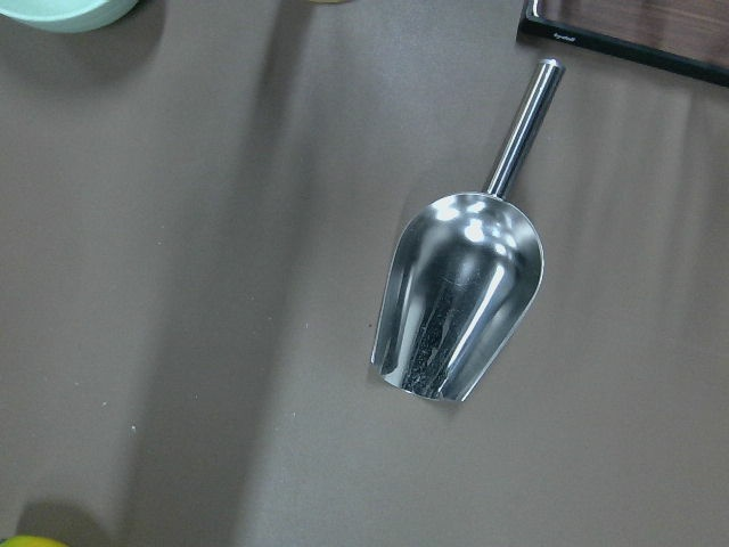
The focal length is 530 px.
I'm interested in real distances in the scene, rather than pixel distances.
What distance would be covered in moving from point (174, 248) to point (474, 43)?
0.268 m

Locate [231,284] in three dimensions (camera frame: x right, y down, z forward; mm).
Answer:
(-97, 9, 380)

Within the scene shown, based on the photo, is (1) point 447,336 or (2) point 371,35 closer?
(1) point 447,336

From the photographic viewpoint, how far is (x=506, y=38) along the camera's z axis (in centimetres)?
39.4

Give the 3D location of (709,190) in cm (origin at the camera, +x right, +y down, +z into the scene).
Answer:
(25.7, -6.1, 39.3)

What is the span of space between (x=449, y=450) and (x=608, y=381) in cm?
12.7

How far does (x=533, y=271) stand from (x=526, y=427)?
118mm

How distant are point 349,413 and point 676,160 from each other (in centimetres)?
30.6

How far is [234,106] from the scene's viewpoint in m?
0.385

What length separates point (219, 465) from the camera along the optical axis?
0.374 m

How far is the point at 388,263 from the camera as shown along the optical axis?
0.385 m

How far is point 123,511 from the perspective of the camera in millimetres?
371

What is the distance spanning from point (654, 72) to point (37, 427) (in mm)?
520

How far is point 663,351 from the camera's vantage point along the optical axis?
38.6cm

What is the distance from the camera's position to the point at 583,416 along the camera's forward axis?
15.05 inches

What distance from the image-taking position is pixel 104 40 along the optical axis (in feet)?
1.259

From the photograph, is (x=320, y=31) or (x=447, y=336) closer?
(x=447, y=336)

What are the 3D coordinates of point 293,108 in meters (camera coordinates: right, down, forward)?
(-0.053, -0.120, 0.387)

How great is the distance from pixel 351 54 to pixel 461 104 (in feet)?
0.295

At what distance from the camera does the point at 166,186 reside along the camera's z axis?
38.1 centimetres
